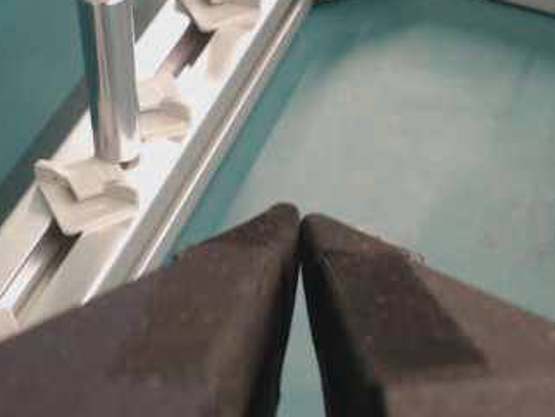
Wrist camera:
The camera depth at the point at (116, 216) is 257 millimeters.
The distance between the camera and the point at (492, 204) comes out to 303 millimeters.
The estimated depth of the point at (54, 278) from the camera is 246 millimeters.
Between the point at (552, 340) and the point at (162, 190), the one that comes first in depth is the point at (552, 340).
